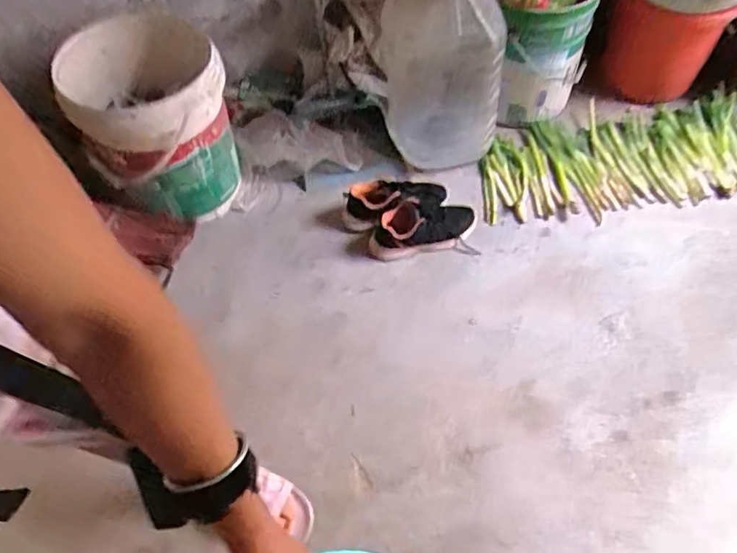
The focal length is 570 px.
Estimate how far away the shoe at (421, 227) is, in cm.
127.0
